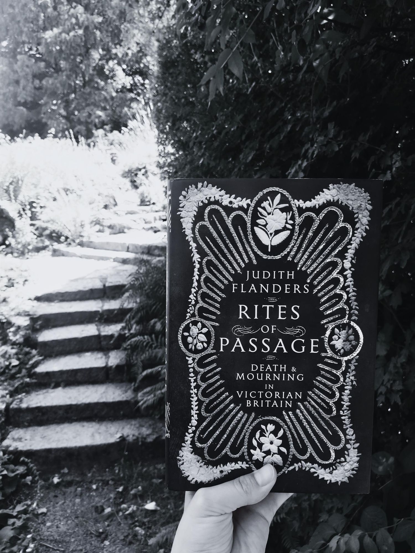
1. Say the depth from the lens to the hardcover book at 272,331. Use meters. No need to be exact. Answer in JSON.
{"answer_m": 0.50}
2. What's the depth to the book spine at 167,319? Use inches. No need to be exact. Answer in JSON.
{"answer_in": 20}
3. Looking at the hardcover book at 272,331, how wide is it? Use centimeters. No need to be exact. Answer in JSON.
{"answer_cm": 16}
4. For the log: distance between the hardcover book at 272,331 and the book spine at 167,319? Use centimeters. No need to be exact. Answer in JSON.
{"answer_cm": 8}
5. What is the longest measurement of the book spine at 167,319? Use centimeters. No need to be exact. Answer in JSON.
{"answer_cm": 24}
